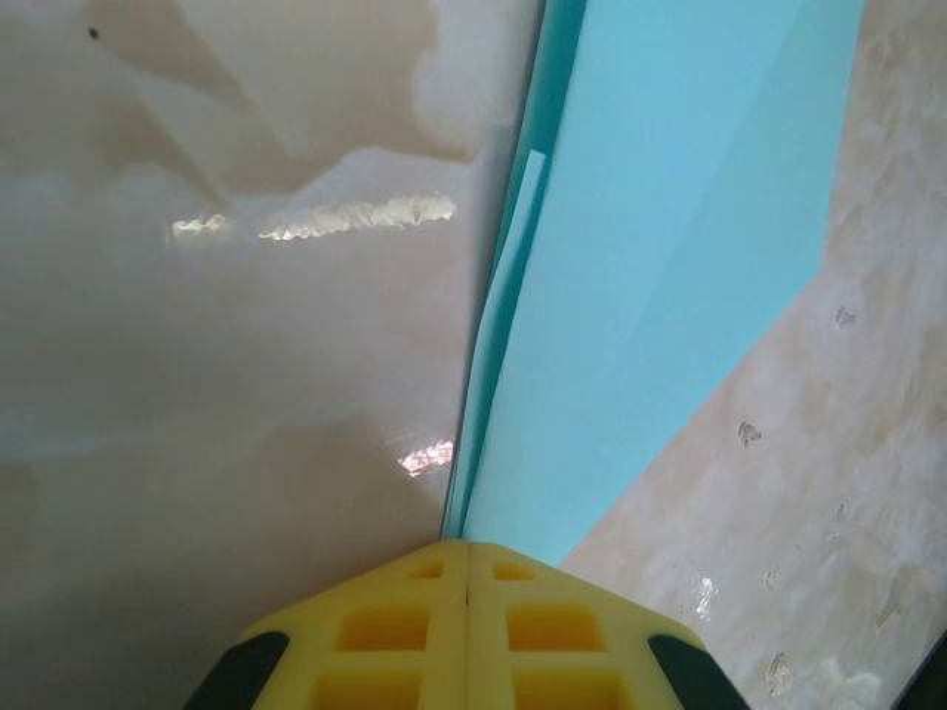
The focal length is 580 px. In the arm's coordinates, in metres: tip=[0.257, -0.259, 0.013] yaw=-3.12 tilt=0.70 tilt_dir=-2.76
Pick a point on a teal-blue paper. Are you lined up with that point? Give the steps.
Teal-blue paper: pixel (685, 207)
Where the gripper would land if lowered straight down: (459, 565)
Gap right in the picture ~ 0.054 m
Gap up in the picture ~ 0.059 m
Picture right, in the arm's axes = (cos(yaw), sin(yaw)) = (cos(-3.12), sin(-3.12)) = (-1.000, -0.022)
Picture up, in the arm's axes = (-sin(yaw), cos(yaw)) = (0.022, -1.000)
Move = gap right * picture right + gap up * picture up = 0.054 * (-1.000, -0.022) + 0.059 * (0.022, -1.000) = (-0.053, -0.060) m
Goal = tip + move = (0.257, -0.259) + (-0.053, -0.060) = (0.204, -0.319) m
Distance to move = sqrt((-0.053)**2 + (-0.060)**2) = 0.080 m
Lined up (within 0.02 m)? 0.080 >= 0.02, so no
